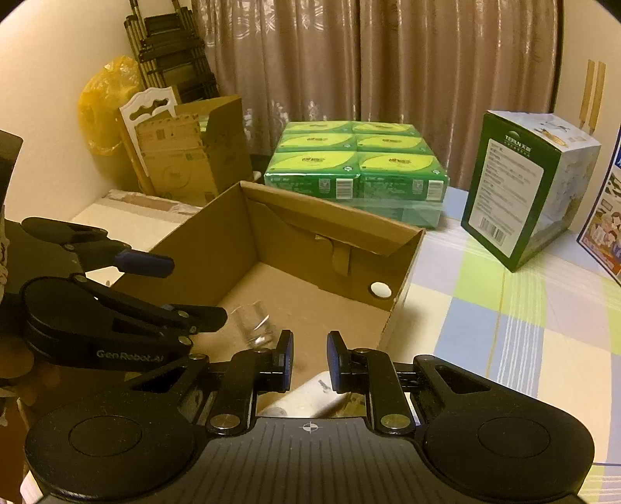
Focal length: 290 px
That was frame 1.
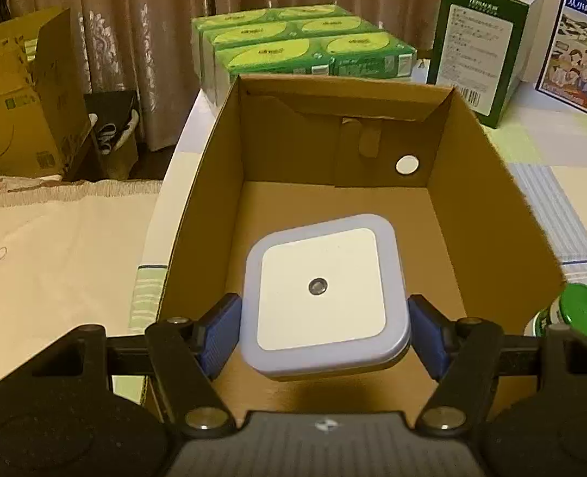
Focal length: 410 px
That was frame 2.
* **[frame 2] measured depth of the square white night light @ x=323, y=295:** 14.0 centimetres
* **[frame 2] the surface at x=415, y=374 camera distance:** 29.1 centimetres
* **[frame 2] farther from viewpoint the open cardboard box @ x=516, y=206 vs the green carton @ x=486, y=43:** The green carton
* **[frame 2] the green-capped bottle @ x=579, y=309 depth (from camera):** 14.1 centimetres
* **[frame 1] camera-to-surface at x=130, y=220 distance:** 104.1 centimetres
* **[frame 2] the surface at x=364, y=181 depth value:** 43.3 centimetres
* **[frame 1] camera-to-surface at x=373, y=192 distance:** 39.2 centimetres
